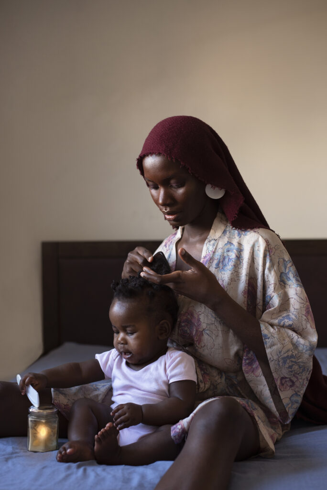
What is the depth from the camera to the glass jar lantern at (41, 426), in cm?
126.3
